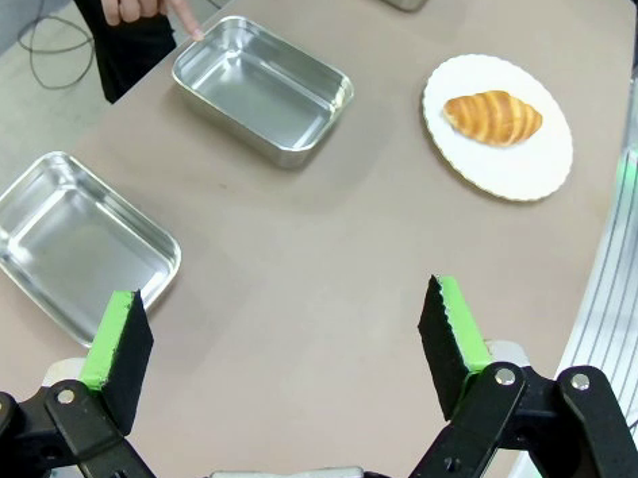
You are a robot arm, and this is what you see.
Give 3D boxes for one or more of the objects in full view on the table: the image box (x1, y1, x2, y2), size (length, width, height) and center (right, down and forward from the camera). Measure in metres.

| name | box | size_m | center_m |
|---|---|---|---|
| rectangular metal tray | [173, 16, 354, 169] | [0.185, 0.139, 0.050] | [-0.068, -0.166, 0.534] |

